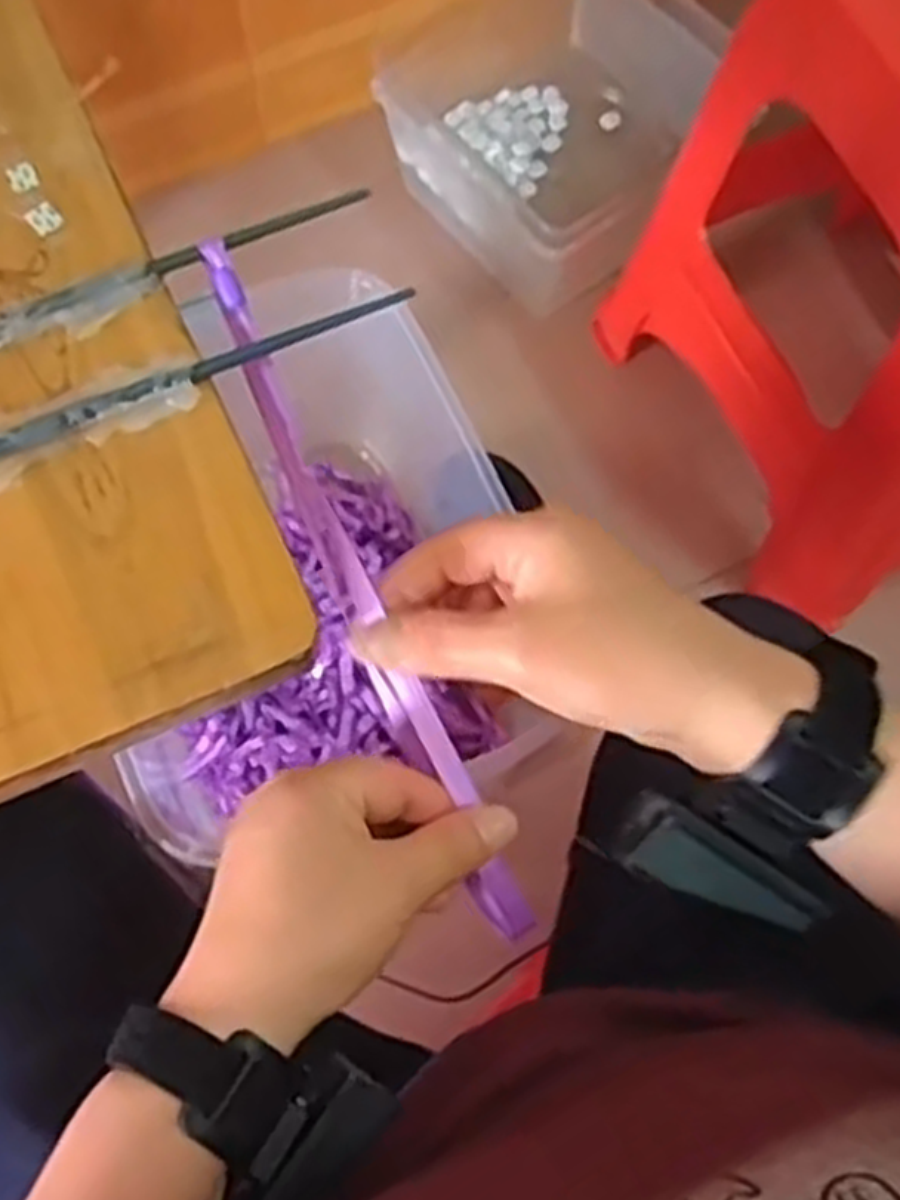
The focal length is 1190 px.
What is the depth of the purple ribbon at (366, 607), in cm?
43.8
